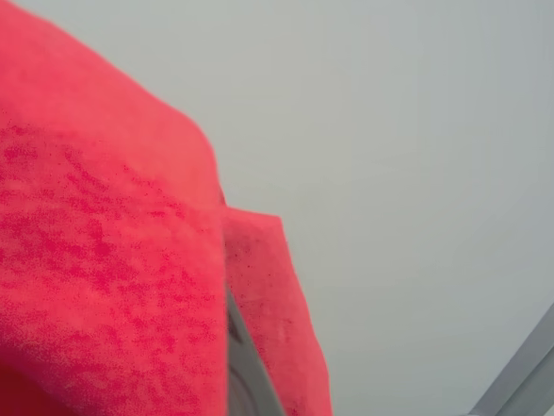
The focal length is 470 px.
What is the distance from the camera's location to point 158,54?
0.516 metres

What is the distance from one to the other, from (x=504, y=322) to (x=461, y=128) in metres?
0.239

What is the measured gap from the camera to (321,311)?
2.024 feet

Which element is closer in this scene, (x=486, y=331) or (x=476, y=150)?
(x=476, y=150)

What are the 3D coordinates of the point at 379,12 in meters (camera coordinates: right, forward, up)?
(0.097, 0.493, 0.190)

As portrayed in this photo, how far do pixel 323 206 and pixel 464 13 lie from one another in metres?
0.232

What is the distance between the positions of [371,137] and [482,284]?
0.216 metres

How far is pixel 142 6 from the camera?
498 millimetres

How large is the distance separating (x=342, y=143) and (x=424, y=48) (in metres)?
0.119

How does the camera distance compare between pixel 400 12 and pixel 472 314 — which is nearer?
pixel 400 12

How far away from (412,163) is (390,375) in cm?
28.3

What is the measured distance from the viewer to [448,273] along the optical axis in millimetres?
585

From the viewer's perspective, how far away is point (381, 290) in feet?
1.966

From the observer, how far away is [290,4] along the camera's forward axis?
0.492 metres

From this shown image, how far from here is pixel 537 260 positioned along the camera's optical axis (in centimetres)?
57.3

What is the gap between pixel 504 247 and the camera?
57.0 cm

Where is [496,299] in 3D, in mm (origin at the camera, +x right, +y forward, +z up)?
(248, 592, -107)

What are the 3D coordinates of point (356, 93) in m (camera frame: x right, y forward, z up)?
(0.081, 0.522, 0.119)

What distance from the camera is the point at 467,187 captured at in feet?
1.807

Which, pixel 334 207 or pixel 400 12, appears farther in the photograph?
pixel 334 207

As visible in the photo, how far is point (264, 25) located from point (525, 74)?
0.840 feet
